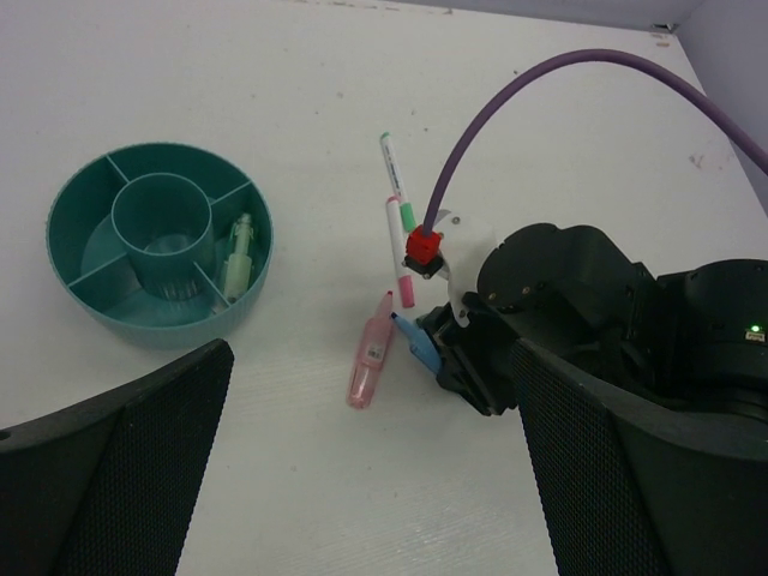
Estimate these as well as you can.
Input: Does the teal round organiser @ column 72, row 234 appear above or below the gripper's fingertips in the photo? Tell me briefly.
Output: The teal round organiser @ column 72, row 234 appears above the gripper's fingertips in the photo.
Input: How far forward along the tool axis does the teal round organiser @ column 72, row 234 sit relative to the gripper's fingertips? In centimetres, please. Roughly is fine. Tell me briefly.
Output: 19 centimetres.
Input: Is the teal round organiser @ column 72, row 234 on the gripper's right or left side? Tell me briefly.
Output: Hmm, left.
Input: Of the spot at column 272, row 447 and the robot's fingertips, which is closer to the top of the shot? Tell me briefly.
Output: The robot's fingertips are closer to the top edge than the spot at column 272, row 447.
